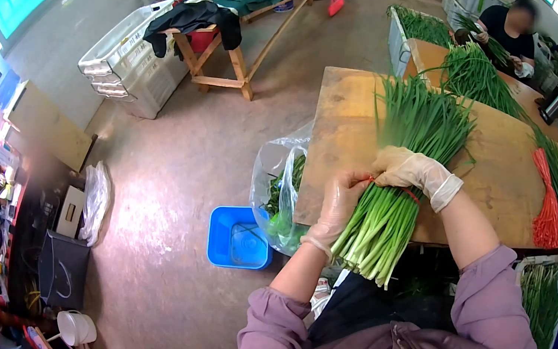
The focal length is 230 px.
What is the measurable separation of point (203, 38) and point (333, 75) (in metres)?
1.41

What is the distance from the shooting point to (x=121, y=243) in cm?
104.7

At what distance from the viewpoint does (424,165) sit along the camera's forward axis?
0.897 feet

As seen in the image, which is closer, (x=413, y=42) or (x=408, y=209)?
(x=408, y=209)

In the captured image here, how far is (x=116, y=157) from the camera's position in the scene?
1320 millimetres

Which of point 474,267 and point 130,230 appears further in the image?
point 130,230

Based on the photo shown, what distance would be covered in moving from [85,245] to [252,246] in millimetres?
1155

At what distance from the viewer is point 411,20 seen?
3.658ft

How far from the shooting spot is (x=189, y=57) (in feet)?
3.80

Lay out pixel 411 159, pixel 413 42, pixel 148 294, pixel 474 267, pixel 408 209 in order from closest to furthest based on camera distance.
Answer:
pixel 474 267, pixel 411 159, pixel 408 209, pixel 413 42, pixel 148 294

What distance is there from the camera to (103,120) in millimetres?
1488

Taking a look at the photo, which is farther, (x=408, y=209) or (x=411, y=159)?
(x=408, y=209)

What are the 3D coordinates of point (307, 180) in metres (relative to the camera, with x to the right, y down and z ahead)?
(0.057, 0.013, 0.467)

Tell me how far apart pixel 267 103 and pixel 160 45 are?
724mm

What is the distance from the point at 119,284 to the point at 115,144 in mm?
991

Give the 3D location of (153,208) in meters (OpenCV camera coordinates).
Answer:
(-0.692, 0.192, 1.121)

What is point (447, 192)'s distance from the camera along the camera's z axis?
245 millimetres

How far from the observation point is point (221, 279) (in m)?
0.94

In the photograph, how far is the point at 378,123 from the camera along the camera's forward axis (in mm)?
500

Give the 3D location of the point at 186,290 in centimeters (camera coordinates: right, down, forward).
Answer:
(-43.7, 55.1, 92.4)

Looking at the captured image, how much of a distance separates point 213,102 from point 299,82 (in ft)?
1.88

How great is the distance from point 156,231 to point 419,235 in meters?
1.16

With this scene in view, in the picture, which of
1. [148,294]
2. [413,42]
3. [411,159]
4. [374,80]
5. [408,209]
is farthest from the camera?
[148,294]
